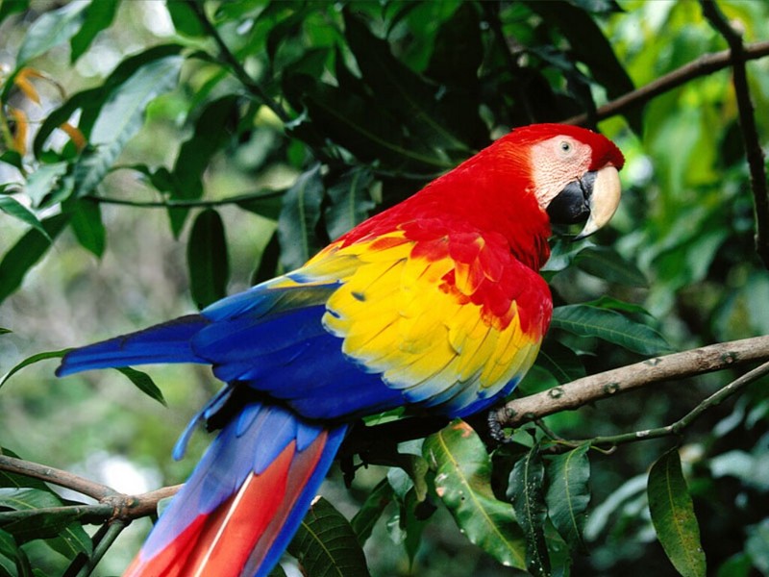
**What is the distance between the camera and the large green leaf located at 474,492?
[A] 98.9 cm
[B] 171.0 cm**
A

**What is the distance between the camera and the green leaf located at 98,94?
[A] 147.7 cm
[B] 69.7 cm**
A

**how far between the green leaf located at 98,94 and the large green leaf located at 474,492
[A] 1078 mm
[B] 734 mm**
B

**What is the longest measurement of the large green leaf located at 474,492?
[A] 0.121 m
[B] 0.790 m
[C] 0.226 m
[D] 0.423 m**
A

